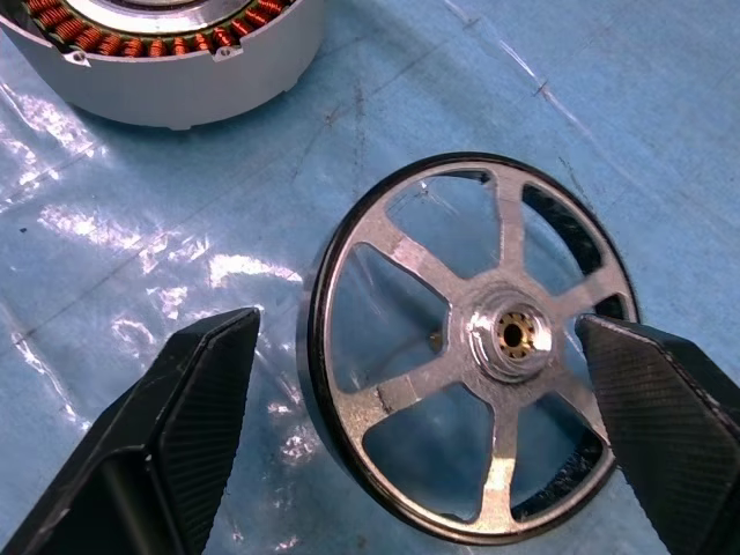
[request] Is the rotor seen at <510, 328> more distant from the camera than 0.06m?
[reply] yes
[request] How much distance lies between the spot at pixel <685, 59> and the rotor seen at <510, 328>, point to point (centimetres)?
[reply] 14.0cm
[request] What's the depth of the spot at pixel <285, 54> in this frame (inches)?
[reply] Estimated at 4.7in.
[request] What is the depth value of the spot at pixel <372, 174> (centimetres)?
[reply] 13.3cm or so.
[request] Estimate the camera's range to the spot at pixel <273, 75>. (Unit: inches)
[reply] Estimated at 4.8in.
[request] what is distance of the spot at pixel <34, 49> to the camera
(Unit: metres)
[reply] 0.105m, roughly.
